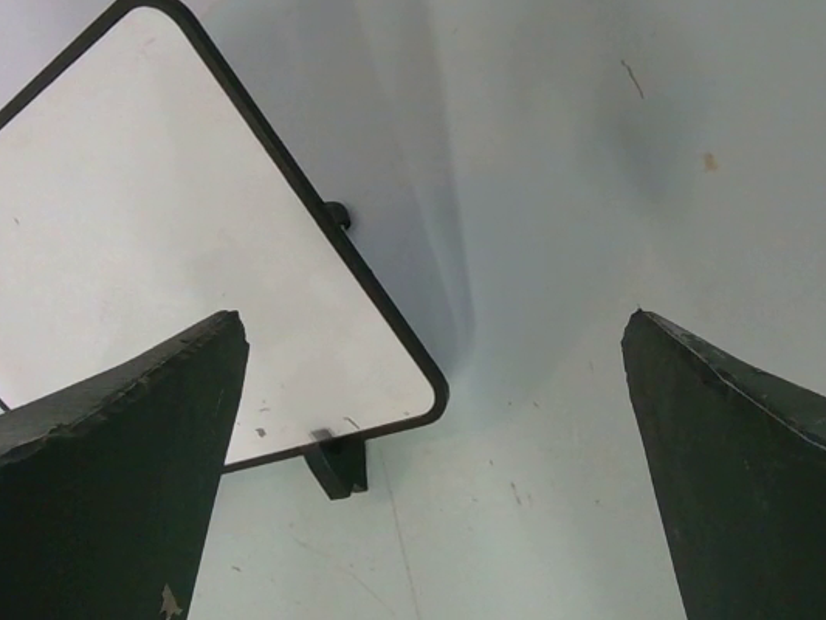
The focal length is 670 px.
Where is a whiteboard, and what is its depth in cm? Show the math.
Position in the image: (134, 234)
Opposite edges: (0, 110), (360, 490)
Span in the image = √((360 - 0)² + (490 - 110)²) = 523 px
Real span ≈ 23.9 cm
Distance from the camera = focal length × real span / span in the image = 670 × 23.9 / 523 = 30.6 cm
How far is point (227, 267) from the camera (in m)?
0.289
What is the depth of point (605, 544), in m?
0.254
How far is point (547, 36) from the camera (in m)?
0.343
